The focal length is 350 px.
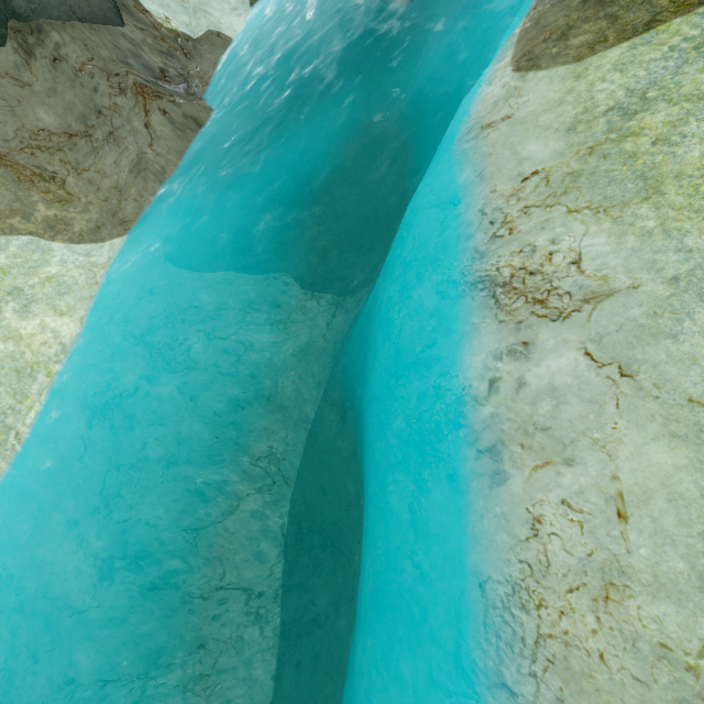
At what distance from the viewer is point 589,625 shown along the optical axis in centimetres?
320

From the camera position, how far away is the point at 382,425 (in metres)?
6.40

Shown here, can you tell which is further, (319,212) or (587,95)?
(319,212)

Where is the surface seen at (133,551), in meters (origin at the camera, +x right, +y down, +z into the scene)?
(-6.32, 5.78, 10.20)

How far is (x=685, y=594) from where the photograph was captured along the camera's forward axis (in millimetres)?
2906

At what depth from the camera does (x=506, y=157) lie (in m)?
5.76

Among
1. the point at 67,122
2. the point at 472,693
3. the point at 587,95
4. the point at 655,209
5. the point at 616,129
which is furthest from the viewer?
the point at 67,122

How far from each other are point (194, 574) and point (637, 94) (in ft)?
48.5

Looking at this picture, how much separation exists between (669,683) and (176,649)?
11892mm

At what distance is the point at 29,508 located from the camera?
10406 mm

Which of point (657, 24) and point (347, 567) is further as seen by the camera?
point (347, 567)

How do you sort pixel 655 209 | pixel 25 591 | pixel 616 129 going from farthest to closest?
pixel 25 591 → pixel 616 129 → pixel 655 209

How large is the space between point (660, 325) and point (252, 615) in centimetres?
1283

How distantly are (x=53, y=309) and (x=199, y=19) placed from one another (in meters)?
14.1

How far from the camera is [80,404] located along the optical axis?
11.1 metres

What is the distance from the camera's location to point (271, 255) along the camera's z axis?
14.2m

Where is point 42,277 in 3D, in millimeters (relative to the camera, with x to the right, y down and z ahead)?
(-10879, -2609, 12367)

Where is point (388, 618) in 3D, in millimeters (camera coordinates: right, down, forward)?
(529, 3828, 5051)

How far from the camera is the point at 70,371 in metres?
11.4

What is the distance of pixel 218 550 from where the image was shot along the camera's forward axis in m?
11.2

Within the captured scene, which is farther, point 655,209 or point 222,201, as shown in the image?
point 222,201

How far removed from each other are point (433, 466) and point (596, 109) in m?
5.68

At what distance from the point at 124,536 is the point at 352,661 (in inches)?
297
